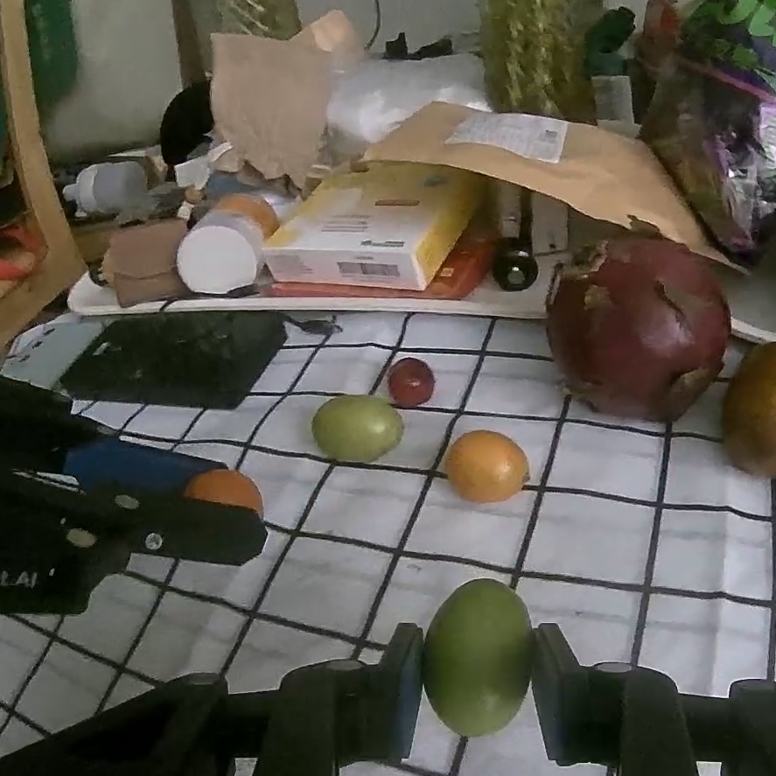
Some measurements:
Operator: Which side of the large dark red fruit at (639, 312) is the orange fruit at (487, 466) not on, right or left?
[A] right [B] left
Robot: [A]
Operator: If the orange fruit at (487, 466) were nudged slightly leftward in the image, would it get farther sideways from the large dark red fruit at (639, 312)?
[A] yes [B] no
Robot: [A]
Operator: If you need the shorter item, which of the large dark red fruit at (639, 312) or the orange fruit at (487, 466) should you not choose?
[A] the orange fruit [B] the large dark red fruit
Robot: [B]
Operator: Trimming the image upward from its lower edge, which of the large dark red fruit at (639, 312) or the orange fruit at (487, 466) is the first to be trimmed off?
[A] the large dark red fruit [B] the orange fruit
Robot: [B]
